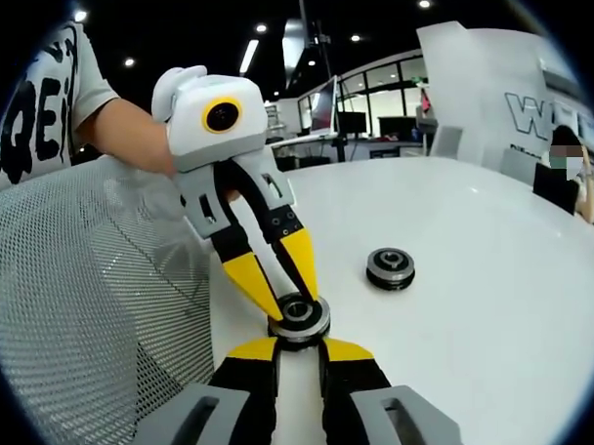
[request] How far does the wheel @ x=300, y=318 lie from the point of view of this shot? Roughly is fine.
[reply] 12 centimetres.
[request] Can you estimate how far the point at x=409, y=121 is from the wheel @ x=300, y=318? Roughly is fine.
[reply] 313 centimetres.
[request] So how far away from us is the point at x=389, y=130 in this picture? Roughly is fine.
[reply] 268 centimetres.
